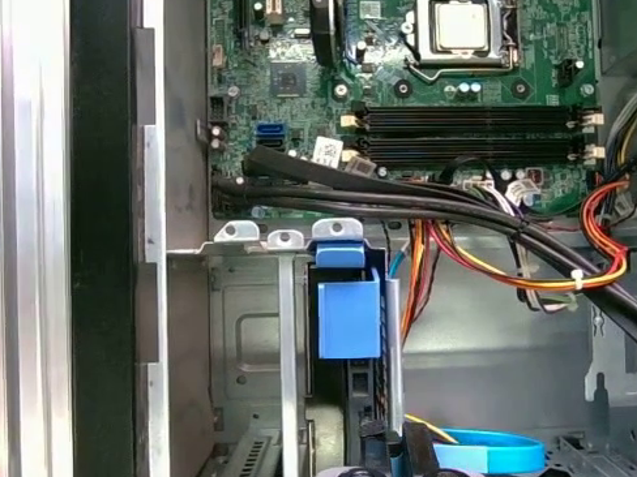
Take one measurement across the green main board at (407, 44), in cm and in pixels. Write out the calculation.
Physical span ≈ 24.5 cm
Edge pixels: (209, 48), (593, 41)
Apparent span = sqrt((593 - 209)^2 + (48 - 41)^2) = 384 px
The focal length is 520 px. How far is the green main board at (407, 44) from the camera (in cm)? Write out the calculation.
Distance from the camera = focal length * physical span / apparent span = 520 * 24.5 / 384 = 33.2 cm
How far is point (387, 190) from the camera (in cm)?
25.4
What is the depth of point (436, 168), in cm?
31.8
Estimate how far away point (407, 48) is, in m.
0.325
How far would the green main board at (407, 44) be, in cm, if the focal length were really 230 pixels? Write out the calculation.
Distance from the camera = focal length * physical span / apparent span = 230 * 24.5 / 384 = 14.7 cm
